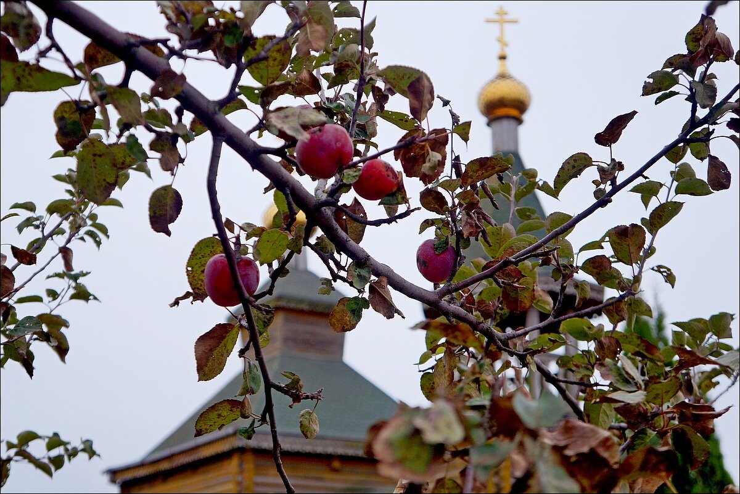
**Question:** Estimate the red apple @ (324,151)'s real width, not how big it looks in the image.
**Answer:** 0.062 m.

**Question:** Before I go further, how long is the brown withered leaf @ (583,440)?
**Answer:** 0.077 m.

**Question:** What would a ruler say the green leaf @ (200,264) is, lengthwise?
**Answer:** 0.072 m.

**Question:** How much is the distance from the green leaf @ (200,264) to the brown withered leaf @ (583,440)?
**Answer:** 0.457 m.

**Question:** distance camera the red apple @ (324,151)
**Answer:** 1.172 m.

